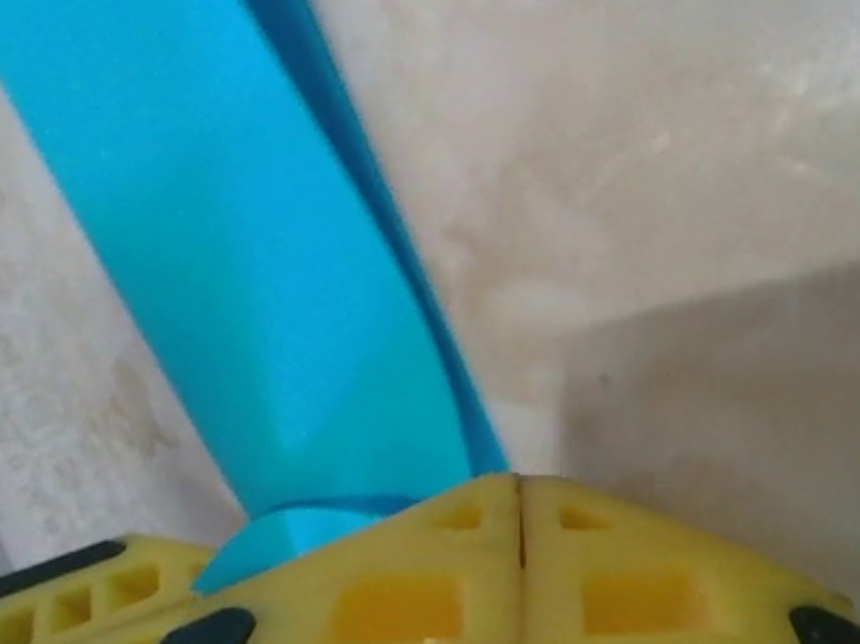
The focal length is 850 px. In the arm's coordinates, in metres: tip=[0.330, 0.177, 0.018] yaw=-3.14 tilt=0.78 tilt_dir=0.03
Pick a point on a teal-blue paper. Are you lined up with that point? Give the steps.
Teal-blue paper: pixel (251, 266)
Where the gripper would land if lowered straight down: (565, 481)
Error right in the picture ≈ -0.062 m
Error up in the picture ≈ 0.005 m
Picture right, in the arm's axes = (cos(yaw), sin(yaw)) = (cos(-3.14), sin(-3.14)) = (-1.000, -0.002)
Picture up, in the arm's axes = (-sin(yaw), cos(yaw)) = (0.002, -1.000)
Move = error right · picture right + error up · picture up = -0.062 · (-1.000, -0.002) + 0.005 · (0.002, -1.000) = (0.062, -0.005) m
Target = tip + move = (0.330, 0.177) + (0.062, -0.005) = (0.392, 0.172) m
Length of the move = √(0.062² + (-0.005)²) = 0.062 m
Lined up (within 0.02 m)? 0.062 ≥ 0.02, so no
